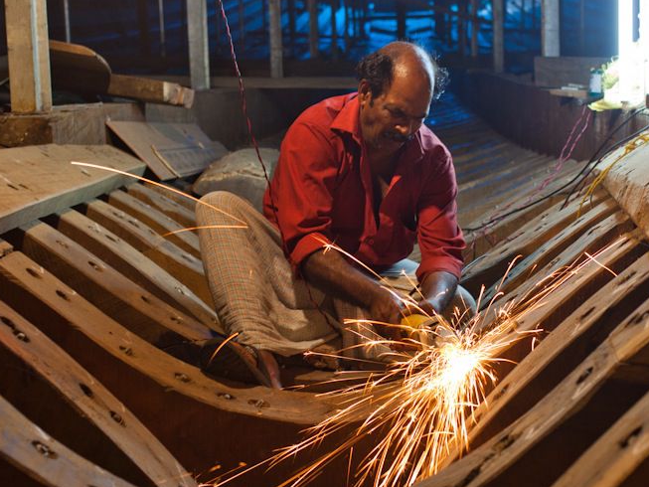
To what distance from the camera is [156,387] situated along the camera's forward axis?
2827mm

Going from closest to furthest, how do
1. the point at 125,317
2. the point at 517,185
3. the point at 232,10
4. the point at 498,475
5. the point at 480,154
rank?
1. the point at 498,475
2. the point at 125,317
3. the point at 517,185
4. the point at 480,154
5. the point at 232,10

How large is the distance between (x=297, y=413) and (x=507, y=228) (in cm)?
288

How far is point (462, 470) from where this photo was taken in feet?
6.65

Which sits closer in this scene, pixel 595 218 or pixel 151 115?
pixel 595 218

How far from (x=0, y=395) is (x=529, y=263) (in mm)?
2233

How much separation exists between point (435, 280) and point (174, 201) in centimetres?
287

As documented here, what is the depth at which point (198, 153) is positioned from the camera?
7.80 meters

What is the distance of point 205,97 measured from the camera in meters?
9.18

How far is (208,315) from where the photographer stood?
13.4 ft

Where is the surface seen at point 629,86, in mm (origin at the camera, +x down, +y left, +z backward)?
(-945, -1842, -5628)

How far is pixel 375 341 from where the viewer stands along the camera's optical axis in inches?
129

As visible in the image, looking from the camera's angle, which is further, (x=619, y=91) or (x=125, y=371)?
(x=619, y=91)

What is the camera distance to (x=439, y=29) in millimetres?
18999

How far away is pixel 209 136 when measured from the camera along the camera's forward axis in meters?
9.06

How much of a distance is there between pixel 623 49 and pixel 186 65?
27.2 ft

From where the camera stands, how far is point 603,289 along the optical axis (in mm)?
2454

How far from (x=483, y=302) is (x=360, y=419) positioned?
1.47 meters

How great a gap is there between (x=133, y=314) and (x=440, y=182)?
137 centimetres

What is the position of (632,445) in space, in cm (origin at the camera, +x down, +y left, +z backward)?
(30, -45, -138)

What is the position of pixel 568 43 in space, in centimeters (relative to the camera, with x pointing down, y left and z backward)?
(-367, -447, -1710)

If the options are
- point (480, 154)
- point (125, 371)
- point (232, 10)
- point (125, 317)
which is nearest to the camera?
point (125, 371)

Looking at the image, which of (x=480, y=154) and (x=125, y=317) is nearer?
(x=125, y=317)
